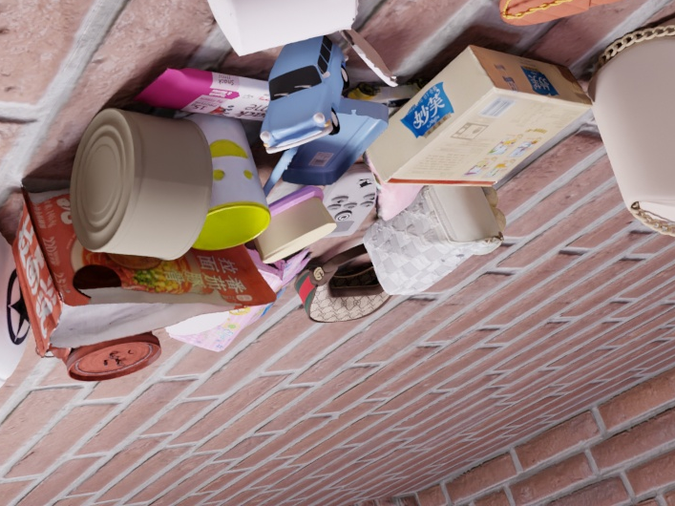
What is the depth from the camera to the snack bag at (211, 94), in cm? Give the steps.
Edge pixels: (145, 88), (267, 109)
True size parallel to the image plane ≈ 11.2 cm
Size in the image = √((267 - 145)² + (109 - 88)²) = 124 px
Focal length ≈ 880 px
Depth = focal length × true size / size in the image = 880 × 11.2 / 124 = 79.5 cm
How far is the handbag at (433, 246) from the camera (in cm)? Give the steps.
Edge pixels: (373, 268), (496, 196)
True size parallel to the image plane ≈ 17.7 cm
Size in the image = √((496 - 373)² + (268 - 196)²) = 143 px
Depth = focal length × true size / size in the image = 880 × 17.7 / 143 = 108.9 cm
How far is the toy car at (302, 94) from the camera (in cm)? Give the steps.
Edge pixels: (313, 37), (296, 147)
True size parallel to the image plane ≈ 9.1 cm
Size in the image = √((313 - 296)² + (147 - 37)²) = 111 px
Depth = focal length × true size / size in the image = 880 × 9.1 / 111 = 72.1 cm
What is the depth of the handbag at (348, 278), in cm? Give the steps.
Edge pixels: (303, 309), (376, 275)
True size parallel to the image plane ≈ 11.1 cm
Size in the image = √((376 - 303)² + (309 - 275)²) = 81 px
Depth = focal length × true size / size in the image = 880 × 11.1 / 81 = 120.6 cm
